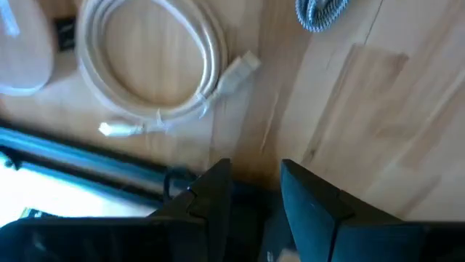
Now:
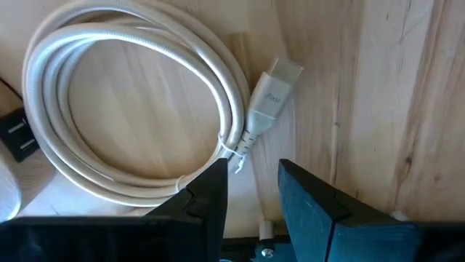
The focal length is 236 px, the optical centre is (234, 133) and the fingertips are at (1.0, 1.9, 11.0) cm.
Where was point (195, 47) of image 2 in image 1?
[203, 25]
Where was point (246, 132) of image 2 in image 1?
[216, 89]
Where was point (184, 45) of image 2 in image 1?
[197, 20]
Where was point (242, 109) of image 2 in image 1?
[218, 74]
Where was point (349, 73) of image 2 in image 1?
[291, 77]
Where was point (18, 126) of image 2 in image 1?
[68, 28]
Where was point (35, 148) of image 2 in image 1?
[71, 47]
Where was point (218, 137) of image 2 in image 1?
[197, 87]
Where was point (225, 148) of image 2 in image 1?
[199, 95]
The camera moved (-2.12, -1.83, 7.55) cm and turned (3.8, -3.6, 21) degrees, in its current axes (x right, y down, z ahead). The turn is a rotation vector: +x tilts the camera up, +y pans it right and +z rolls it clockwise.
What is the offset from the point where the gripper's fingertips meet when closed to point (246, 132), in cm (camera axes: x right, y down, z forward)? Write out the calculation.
Match in image 1: (216, 89)
Lens distortion: small
With the camera's turn undone = (216, 89) rotated by (-3.8, 3.6, -21) degrees = (219, 111)
Parallax in x = 219 - 246 = -27 px
Pixels from centre = 219 - 234 = -15 px
Depth = (focal length × move right - pixels from centre × move ahead) / parallax = (236 × (-2.12) - (-15) × 7.55) / (-27) = (-500.32 - (-113.25)) / (-27) = -387.07 / (-27) = 14.3 cm
Right of the camera = (x - centre x) × depth / focal length = (246 - 234) × 14.3 / 236 = 0.7 cm
Down from the camera = (y - centre y) × depth / focal length = (132 - 133) × 14.3 / 236 = -0.1 cm
From the fingertips = (right, down, depth) - fingertips = (0.7, -0.1, 14.3) - (1.0, 1.9, 11.0) = (-0.3, -2.0, 3.3) cm
Would closing now pinch that exact spot? no
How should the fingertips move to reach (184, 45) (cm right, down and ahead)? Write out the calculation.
Match in image 1: (197, 20)
Lens distortion: small
With the camera's turn undone = (197, 20) rotated by (-3.8, 3.6, -21) degrees = (179, 57)
Parallax in y = 57 - 45 = 12 px
Pixels from centre = 57 - 133 = -76 px
Depth = (focal length × move down - pixels from centre × move ahead) / parallax = (236 × (-1.83) - (-76) × 7.55) / 12 = (-431.88 - (-573.8)) / 12 = 141.92 / 12 = 11.8 cm
Right of the camera = (x - centre x) × depth / focal length = (184 - 234) × 11.8 / 236 = -2.5 cm
Down from the camera = (y - centre y) × depth / focal length = (45 - 133) × 11.8 / 236 = -4.4 cm
From the fingertips = (right, down, depth) - fingertips = (-2.5, -4.4, 11.8) - (1.0, 1.9, 11.0) = (-3.5, -6.3, 0.8) cm
Would closing now pinch that exact spot? no
